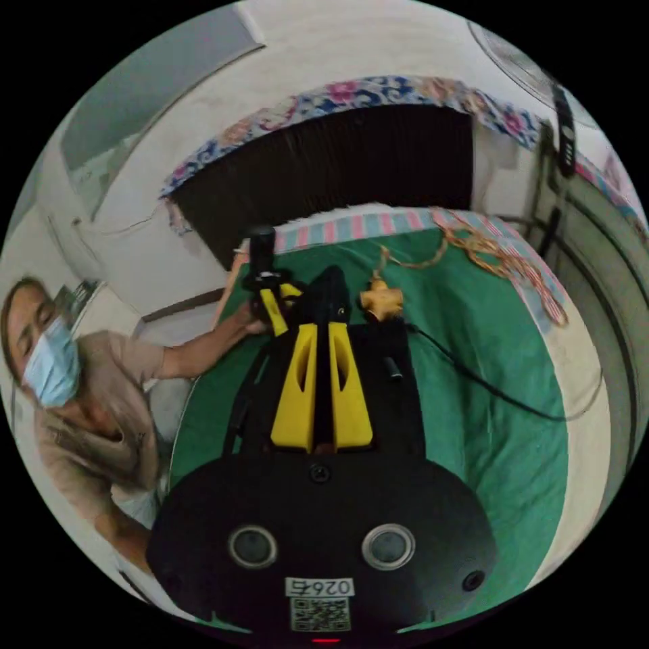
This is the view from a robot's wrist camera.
What depth does the camera see point (441, 431) at? No need to be exact.
8 inches
Depth estimate for point (202, 361), please. No need to be exact.
14 inches
Please give distance of point (471, 400) from point (438, 197). No need to be exact.
30 inches
what is distance of point (471, 400) to the camera
No need to be exact.
8 inches
What depth would a depth sensor at the camera report for point (380, 197)? No need to be exact.
24 inches
Quick one: depth of point (458, 337)? No need to be exact.
11 inches
